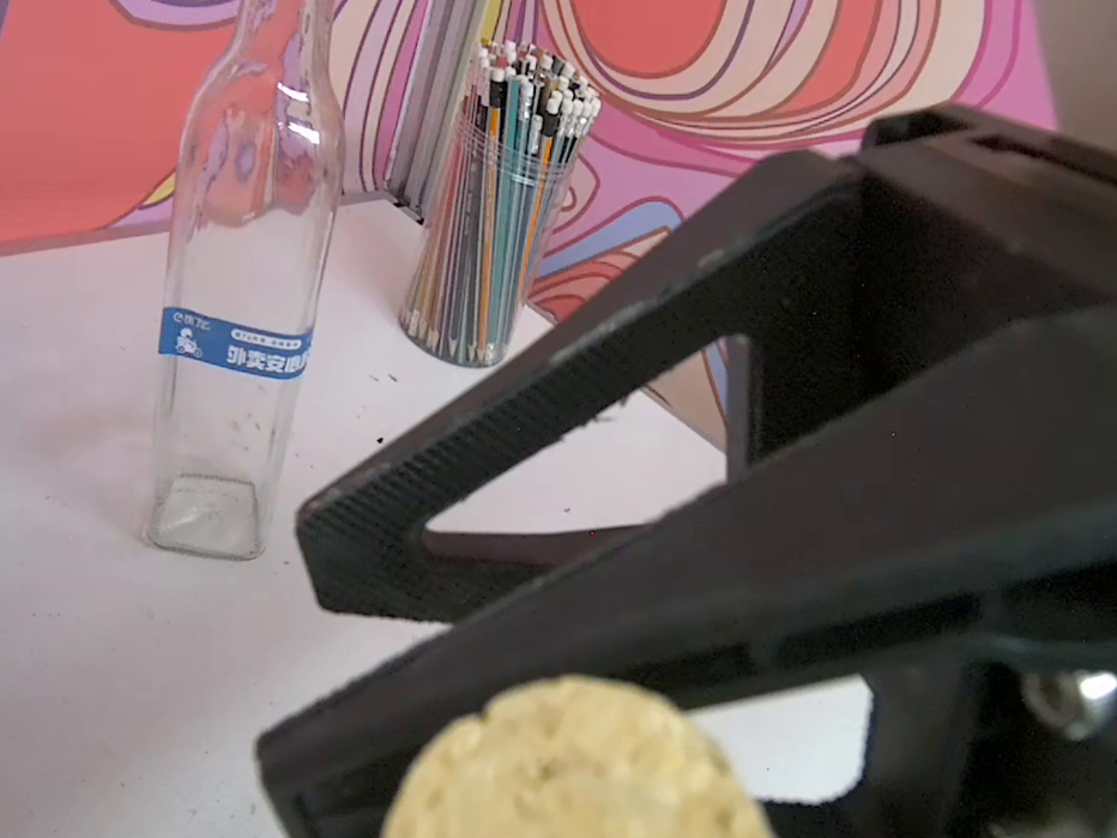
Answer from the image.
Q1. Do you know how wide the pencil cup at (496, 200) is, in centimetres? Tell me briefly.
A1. Approximately 7.8cm.

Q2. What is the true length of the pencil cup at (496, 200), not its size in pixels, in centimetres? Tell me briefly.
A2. close to 16.3cm

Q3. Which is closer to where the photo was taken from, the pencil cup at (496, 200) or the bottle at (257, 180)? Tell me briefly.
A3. I'd say the bottle.

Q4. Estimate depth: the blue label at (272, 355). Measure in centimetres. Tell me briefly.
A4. Around 31.7cm.

